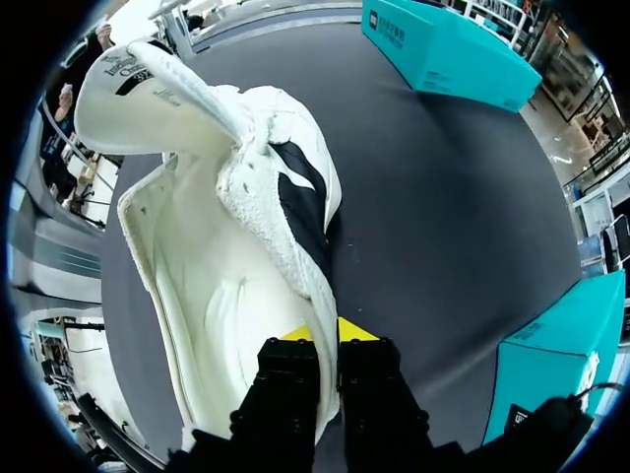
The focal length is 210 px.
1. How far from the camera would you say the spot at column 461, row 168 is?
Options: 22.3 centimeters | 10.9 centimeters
22.3 centimeters
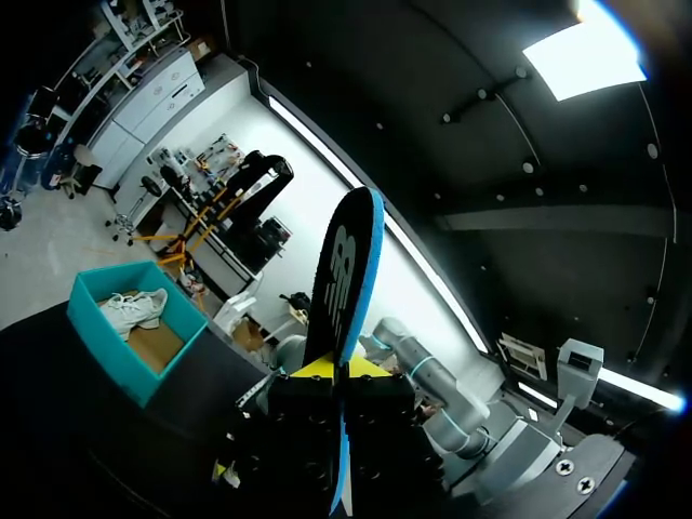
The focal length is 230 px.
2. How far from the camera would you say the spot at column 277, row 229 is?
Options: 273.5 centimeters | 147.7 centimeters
273.5 centimeters
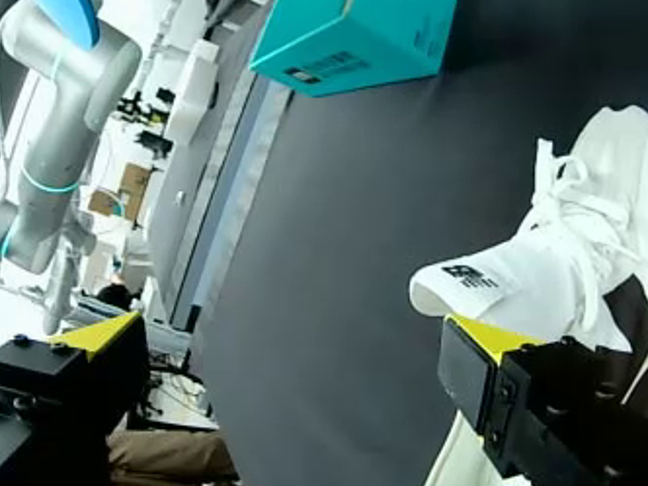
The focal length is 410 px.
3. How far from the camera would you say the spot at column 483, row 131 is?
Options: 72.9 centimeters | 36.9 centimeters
36.9 centimeters
